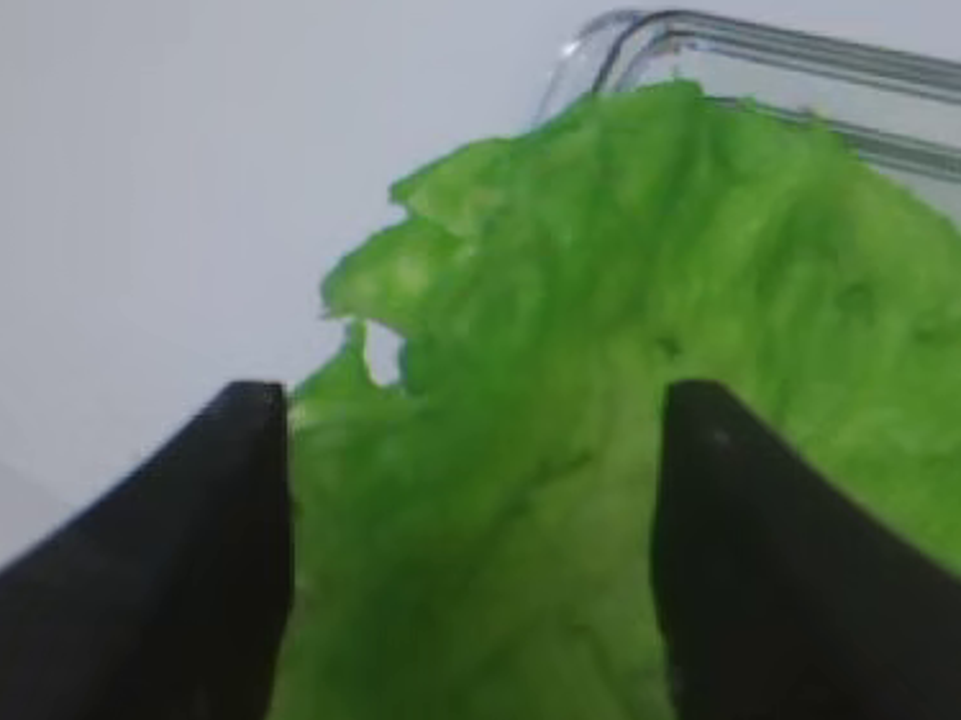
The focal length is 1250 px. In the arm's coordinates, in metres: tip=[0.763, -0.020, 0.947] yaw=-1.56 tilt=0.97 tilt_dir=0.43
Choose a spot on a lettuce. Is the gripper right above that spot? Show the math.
Lettuce: pixel (472, 716)
Going straight down, the gripper lands at: (647, 559)
Offset right in the image ≈ -0.017 m
Offset up in the image ≈ -0.018 m
Image right, in the arm's axes = (cos(yaw), sin(yaw)) = (cos(-1.56), sin(-1.56)) = (0.011, -1.000)
Image up, in the arm's axes = (-sin(yaw), cos(yaw)) = (1.000, 0.011)
Move = offset right * image right + offset up * image up = -0.017 * (0.011, -1.000) + (-0.018) * (1.000, 0.011) = (-0.018, 0.017) m
New position = tip + move = (0.763, -0.020) + (-0.018, 0.017) = (0.745, -0.003) m
Distance to move = sqrt((-0.018)^2 + 0.017^2) = 0.025 m
Lined up (within 0.02 m)? 0.025 >= 0.02, so no
